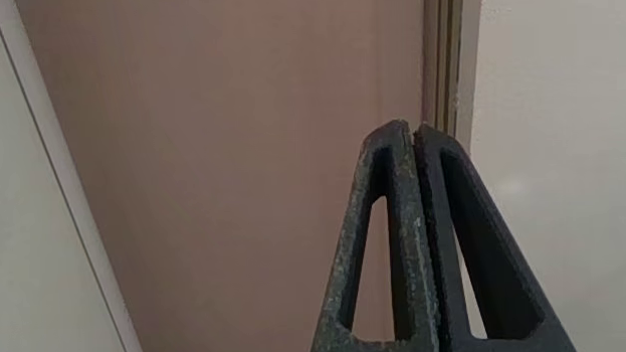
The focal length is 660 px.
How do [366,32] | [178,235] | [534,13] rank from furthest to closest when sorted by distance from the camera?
[178,235] → [366,32] → [534,13]

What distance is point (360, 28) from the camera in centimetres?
52.9

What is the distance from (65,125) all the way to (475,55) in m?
0.385

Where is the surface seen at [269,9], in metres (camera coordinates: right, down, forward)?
(-0.034, -0.134, 0.527)

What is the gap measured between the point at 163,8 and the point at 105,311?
0.888ft

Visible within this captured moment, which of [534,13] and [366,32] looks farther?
[366,32]

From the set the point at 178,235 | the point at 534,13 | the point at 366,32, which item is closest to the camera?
the point at 534,13

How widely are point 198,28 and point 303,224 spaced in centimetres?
22.4

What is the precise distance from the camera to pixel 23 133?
1.545ft

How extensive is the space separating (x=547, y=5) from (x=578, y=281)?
243 mm

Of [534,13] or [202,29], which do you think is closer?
[534,13]

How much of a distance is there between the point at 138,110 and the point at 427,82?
10.17 inches

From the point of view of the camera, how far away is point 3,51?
1.475ft

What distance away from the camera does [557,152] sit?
450mm

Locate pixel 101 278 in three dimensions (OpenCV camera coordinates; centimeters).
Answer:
(-18.6, 9.0, 59.0)

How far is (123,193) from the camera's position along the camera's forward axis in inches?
25.68

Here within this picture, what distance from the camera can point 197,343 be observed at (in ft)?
2.559

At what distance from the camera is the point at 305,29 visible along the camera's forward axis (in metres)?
0.535

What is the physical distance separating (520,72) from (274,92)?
0.230 meters

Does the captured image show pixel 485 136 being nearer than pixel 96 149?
Yes

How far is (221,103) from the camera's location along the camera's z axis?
0.583 meters

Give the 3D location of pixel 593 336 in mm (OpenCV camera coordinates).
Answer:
(248, 141, 560)

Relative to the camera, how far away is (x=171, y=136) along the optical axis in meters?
0.607
